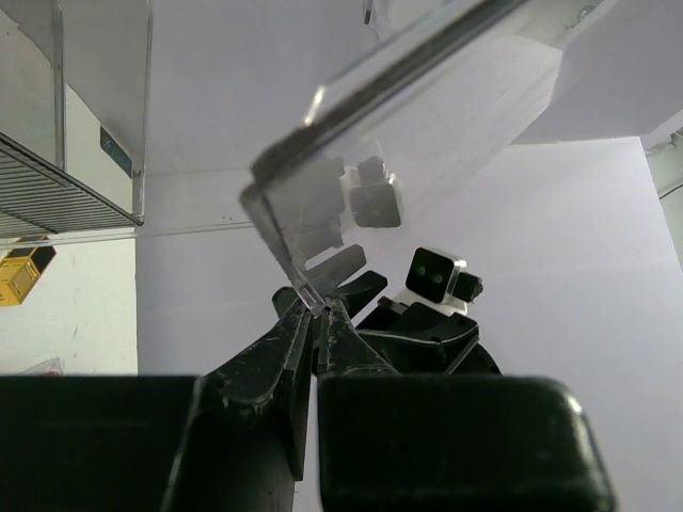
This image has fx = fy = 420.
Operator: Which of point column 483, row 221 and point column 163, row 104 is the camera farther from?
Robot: point column 483, row 221
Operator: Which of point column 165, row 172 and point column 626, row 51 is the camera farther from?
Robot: point column 165, row 172
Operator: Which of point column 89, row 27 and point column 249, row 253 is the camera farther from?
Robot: point column 249, row 253
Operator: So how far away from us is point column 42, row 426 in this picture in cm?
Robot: 3.2
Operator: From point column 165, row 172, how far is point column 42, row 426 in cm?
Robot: 77.9
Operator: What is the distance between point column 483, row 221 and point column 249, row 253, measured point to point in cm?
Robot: 41.7
